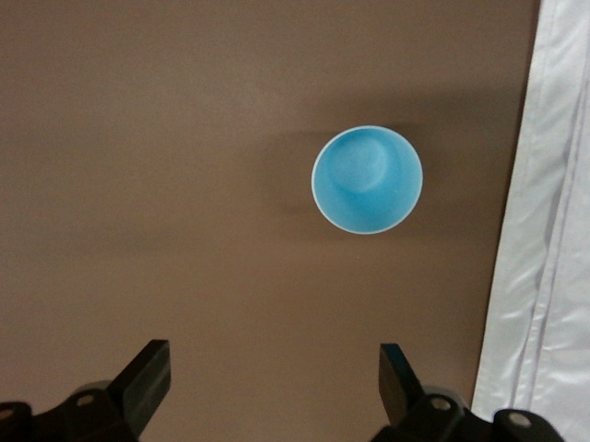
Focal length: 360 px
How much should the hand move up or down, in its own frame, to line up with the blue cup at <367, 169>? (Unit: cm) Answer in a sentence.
The up/down move of the end effector in its own frame that lines it up with the blue cup at <367, 169> is 9.8 centimeters up.
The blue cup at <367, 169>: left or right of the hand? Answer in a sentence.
To grasp the blue cup at <367, 169>, the jaws have to slide right.
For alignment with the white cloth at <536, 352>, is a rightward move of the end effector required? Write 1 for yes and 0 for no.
1
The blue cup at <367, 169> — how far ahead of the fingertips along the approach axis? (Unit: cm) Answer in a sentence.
The fingertips would draw even with the blue cup at <367, 169> after a forward move of 17.0 centimeters.
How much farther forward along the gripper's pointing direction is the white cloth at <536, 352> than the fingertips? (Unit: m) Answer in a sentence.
The axial distance from the jaws to the white cloth at <536, 352> is 0.195 meters.
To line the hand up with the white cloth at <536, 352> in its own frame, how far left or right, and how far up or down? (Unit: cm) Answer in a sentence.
The sideways and vertical offset from the gripper's axis to the white cloth at <536, 352> is 25.6 centimeters to the right and 8.7 centimeters down.
